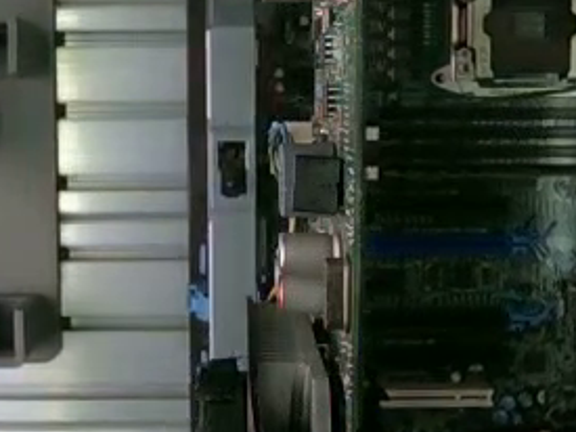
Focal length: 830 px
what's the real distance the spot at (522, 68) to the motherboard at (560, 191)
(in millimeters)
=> 70 mm
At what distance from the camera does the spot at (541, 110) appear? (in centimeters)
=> 44.4 cm
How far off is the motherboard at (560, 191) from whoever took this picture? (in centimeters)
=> 45.1 cm
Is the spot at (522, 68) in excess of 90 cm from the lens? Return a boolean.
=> false
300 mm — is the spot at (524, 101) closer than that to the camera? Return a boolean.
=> false
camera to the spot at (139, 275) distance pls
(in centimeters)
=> 46.4 cm
